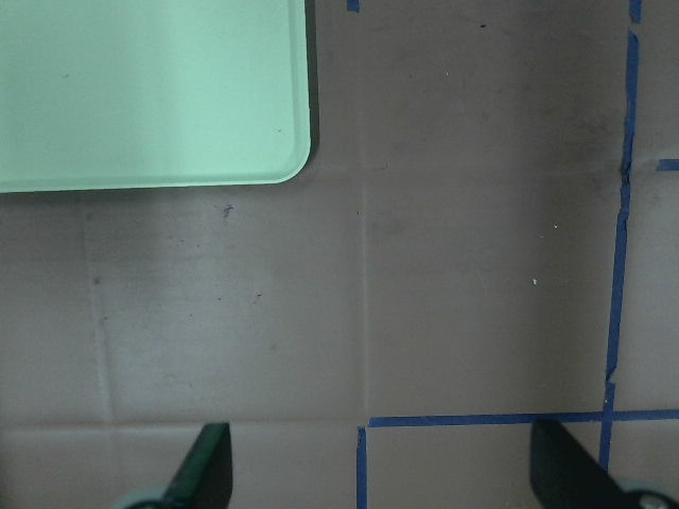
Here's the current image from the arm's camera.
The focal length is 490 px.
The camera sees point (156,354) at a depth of 0.461 m.
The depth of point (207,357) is 0.461 m.
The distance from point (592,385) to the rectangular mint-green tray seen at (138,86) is 0.491 m.
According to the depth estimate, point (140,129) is 0.423 m from the camera.
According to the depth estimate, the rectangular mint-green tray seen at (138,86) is 0.417 m from the camera.
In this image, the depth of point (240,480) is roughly 0.484 m.
